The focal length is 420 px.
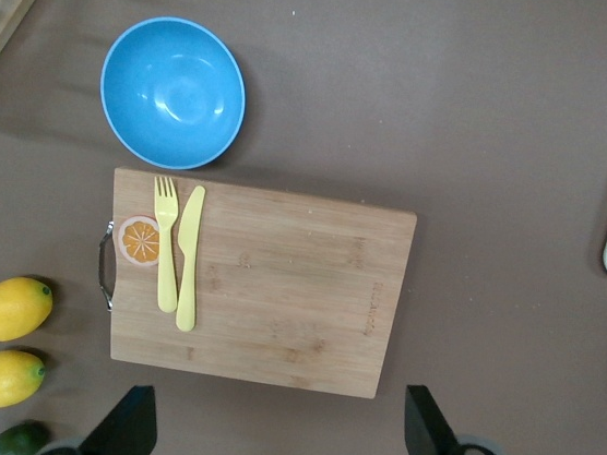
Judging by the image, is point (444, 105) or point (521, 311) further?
point (521, 311)

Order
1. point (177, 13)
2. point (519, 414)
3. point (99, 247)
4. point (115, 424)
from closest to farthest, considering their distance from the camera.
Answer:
point (115, 424) < point (177, 13) < point (99, 247) < point (519, 414)

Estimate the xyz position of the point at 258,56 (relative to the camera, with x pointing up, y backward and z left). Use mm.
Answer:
(172, -427, 45)

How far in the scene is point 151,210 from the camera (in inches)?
18.06

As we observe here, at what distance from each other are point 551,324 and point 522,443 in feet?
0.566

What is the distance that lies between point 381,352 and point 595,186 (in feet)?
0.978

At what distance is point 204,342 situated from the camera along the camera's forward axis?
0.501 metres

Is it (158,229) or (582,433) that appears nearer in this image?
(158,229)

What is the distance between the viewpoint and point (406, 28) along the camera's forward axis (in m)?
0.416

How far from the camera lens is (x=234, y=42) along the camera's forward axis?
0.425 metres

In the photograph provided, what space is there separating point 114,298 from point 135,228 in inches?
3.66

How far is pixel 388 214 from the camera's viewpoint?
17.78 inches

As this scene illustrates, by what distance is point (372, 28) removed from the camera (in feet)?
1.367

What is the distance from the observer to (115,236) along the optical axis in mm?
469

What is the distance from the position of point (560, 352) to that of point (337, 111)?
0.391 meters

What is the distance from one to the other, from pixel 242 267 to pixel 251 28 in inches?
9.77

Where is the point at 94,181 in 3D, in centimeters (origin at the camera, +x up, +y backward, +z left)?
(5.0, -46.7, 23.0)

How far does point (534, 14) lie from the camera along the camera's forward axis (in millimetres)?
408

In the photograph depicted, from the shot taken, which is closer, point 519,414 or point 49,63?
point 49,63

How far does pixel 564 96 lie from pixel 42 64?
0.536 meters

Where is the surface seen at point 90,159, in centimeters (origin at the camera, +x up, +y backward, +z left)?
(7.3, -46.1, 23.2)

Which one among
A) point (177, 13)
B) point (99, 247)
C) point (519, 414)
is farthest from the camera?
point (519, 414)

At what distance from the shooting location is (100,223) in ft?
1.572
